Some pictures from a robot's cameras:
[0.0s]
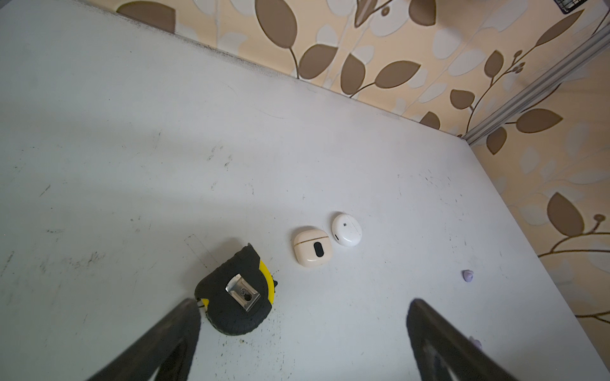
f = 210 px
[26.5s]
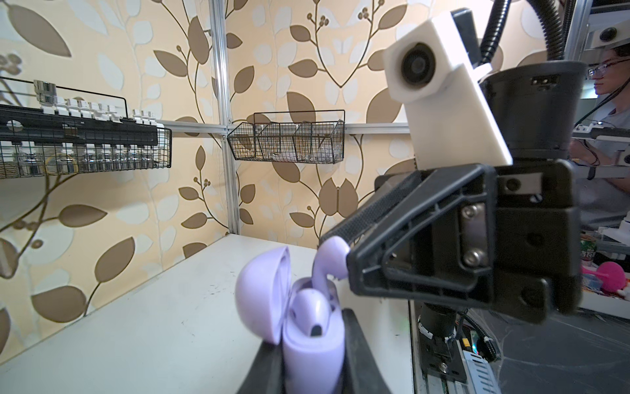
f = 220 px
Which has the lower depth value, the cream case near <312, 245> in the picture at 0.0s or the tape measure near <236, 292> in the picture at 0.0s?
tape measure
